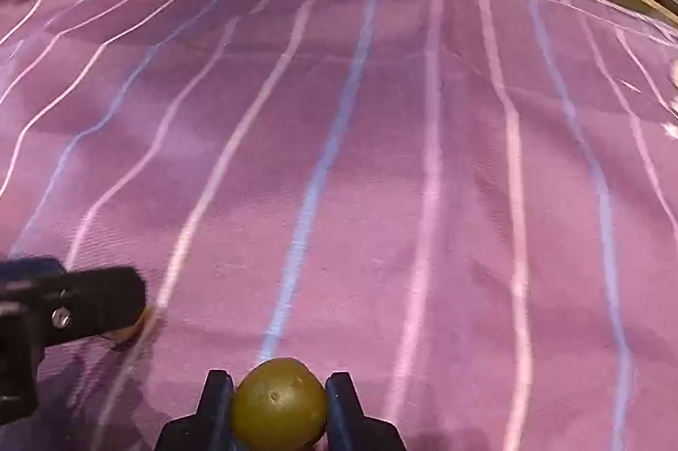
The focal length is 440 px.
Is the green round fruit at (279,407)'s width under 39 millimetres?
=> Yep
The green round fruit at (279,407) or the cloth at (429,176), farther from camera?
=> The cloth
